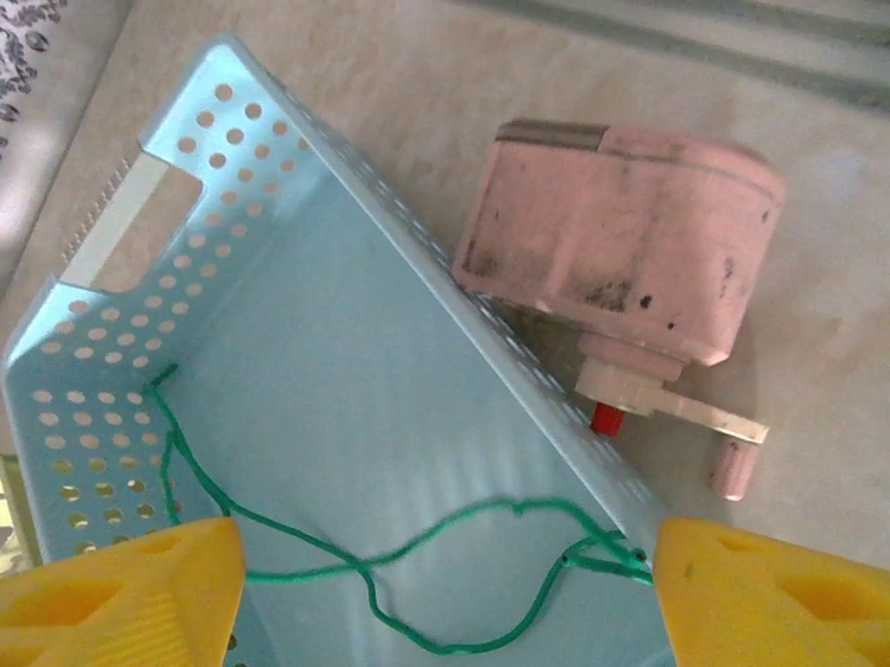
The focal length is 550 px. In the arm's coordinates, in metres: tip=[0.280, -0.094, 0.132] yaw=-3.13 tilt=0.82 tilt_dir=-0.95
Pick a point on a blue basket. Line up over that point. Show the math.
Blue basket: pixel (278, 195)
Going straight down, the gripper lands at: (622, 492)
Error right in the image ≈ -0.162 m
Error up in the image ≈ 0.146 m
Image right, in the arm's axes = (cos(yaw), sin(yaw)) = (cos(-3.13), sin(-3.13)) = (-1.000, -0.012)
Image up, in the arm's axes = (-sin(yaw), cos(yaw)) = (0.012, -1.000)
Move = error right * image right + error up * image up = -0.162 * (-1.000, -0.012) + 0.146 * (0.012, -1.000) = (0.164, -0.144) m
New position = tip + move = (0.280, -0.094) + (0.164, -0.144) = (0.444, -0.238) m
Distance to move = sqrt(0.164^2 + (-0.144)^2) = 0.218 m
Lined up before moving (within 0.02 m)? 0.218 >= 0.02, so no
